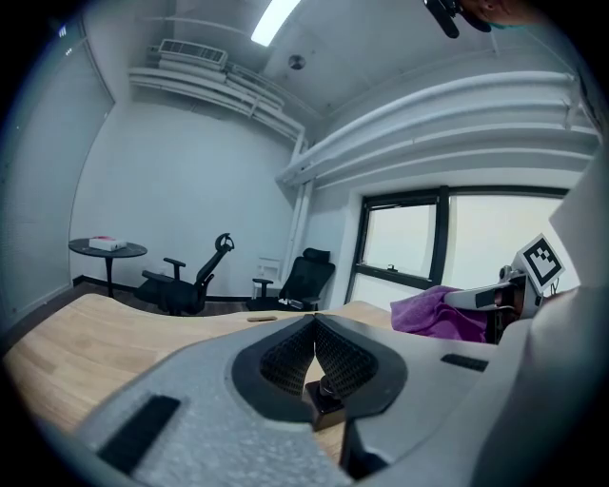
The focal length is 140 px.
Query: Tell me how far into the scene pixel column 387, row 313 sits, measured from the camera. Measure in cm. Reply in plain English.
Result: The distance between the lens and pixel column 387, row 313 is 71.9 centimeters.
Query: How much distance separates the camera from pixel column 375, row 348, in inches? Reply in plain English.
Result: Seen from the camera, pixel column 375, row 348 lies at a depth of 2.3 inches.
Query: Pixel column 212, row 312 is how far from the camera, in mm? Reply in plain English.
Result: Pixel column 212, row 312 lies at roughly 1448 millimeters from the camera.
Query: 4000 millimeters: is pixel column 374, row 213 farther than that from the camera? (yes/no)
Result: No.
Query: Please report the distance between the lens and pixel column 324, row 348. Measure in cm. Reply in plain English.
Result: Pixel column 324, row 348 lies at roughly 8.9 centimeters from the camera.
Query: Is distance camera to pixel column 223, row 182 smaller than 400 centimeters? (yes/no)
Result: Yes.
